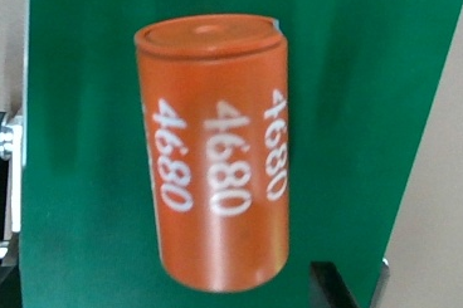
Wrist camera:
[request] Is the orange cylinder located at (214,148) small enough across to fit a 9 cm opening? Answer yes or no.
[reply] Yes.
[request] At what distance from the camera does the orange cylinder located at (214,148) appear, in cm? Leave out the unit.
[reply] 13.5
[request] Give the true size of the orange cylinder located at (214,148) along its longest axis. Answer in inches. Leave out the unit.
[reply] 3.4
